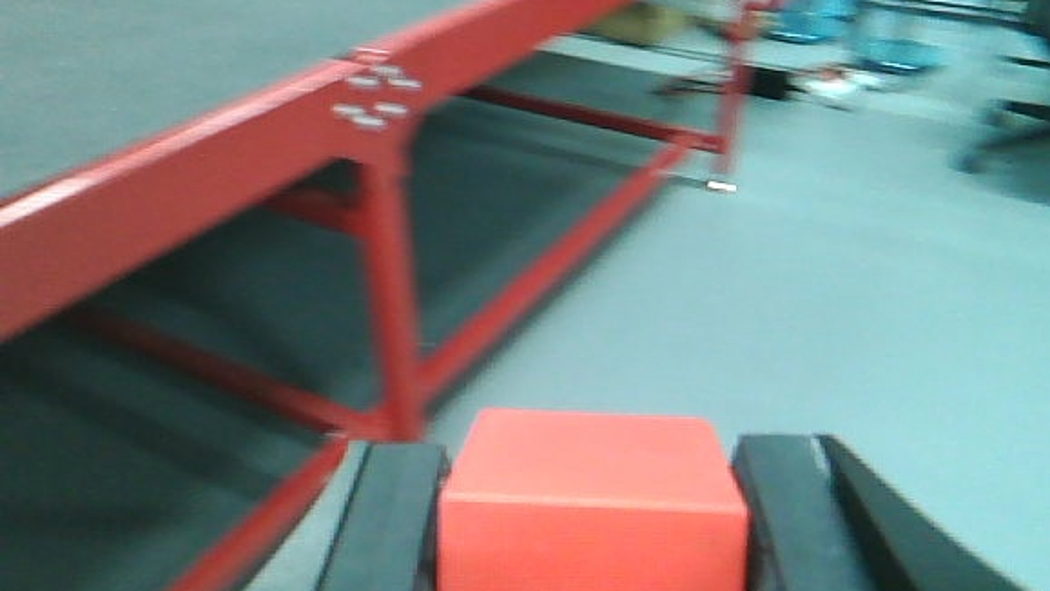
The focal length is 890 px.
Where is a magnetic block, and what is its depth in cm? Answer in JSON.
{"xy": [593, 528], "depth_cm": 9.9}
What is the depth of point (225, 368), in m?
1.59
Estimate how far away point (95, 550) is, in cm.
128.7
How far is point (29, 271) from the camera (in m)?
0.72
